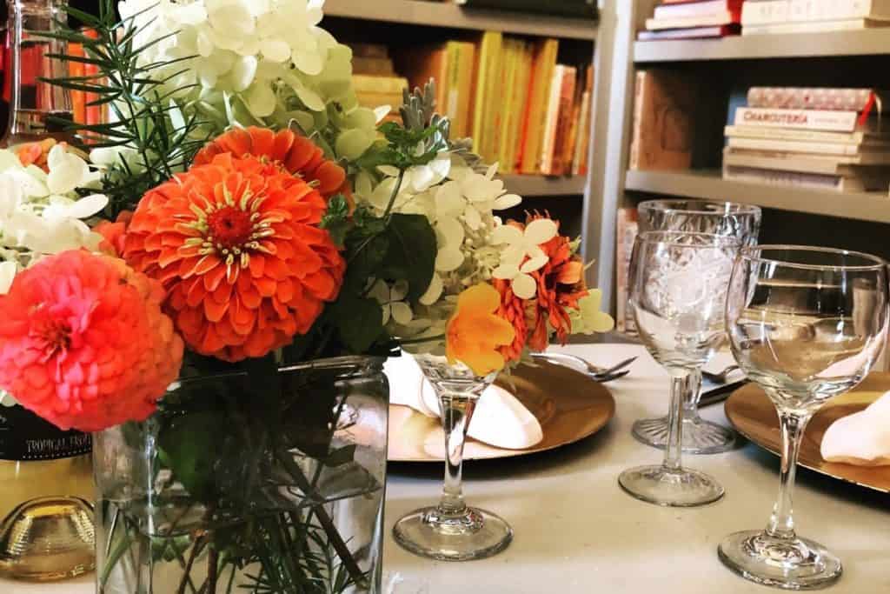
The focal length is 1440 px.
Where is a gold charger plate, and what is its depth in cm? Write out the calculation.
Location: (536, 392)
Edges: (389, 443), (609, 394)
Size in the image = sqrt((609 - 389)^2 + (443 - 394)^2) = 225 px
Physical size: about 19.4 cm
Distance = focal length * physical size / size in the image = 1440 * 19.4 / 225 = 124.2 cm
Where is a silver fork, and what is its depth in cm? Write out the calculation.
Location: (587, 365)
Edges: (531, 355), (628, 372)
Size in the image = sqrt((628 - 531)^2 + (372 - 355)^2) = 98 px
Physical size: about 9.7 cm
Distance = focal length * physical size / size in the image = 1440 * 9.7 / 98 = 142.5 cm
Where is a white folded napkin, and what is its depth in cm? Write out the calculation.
Location: (487, 417)
Edges: (383, 369), (542, 438)
Size in the image = sqrt((542 - 383)^2 + (438 - 369)^2) = 173 px
Physical size: about 13.9 cm
Distance = focal length * physical size / size in the image = 1440 * 13.9 / 173 = 115.7 cm
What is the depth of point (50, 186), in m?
0.797
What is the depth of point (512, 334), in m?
0.850
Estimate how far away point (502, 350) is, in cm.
85.8
